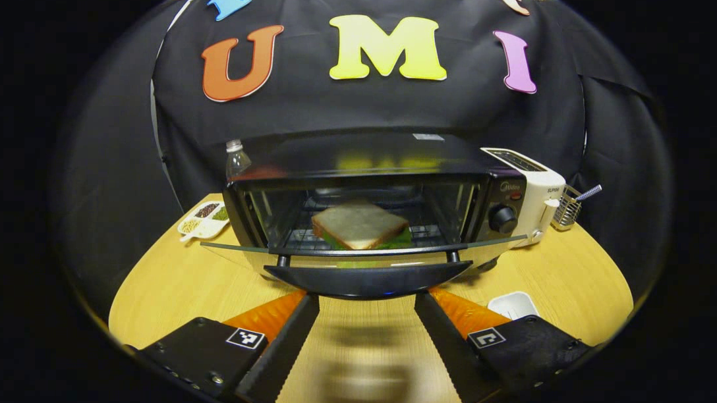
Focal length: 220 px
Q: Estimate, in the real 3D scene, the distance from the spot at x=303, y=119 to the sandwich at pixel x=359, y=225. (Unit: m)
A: 0.422 m
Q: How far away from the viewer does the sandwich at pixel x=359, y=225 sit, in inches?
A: 10.8 in
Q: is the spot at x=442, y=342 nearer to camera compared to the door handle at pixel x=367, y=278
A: yep
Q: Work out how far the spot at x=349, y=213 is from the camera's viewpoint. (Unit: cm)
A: 30.2 cm
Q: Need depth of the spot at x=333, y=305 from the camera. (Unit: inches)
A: 10.0 in
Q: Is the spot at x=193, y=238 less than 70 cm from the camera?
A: yep
